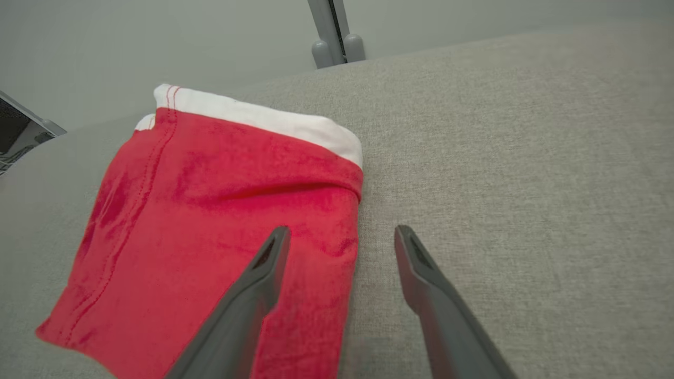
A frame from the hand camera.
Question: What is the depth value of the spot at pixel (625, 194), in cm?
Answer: 12.9 centimetres.

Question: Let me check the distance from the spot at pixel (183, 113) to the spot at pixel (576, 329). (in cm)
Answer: 22.1 centimetres.

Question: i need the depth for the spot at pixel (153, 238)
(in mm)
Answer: 141 millimetres.

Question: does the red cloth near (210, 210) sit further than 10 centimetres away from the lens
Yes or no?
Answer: Yes.

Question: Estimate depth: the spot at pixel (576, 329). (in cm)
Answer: 10.4 centimetres.

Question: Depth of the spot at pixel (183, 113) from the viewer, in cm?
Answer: 15.0 centimetres.

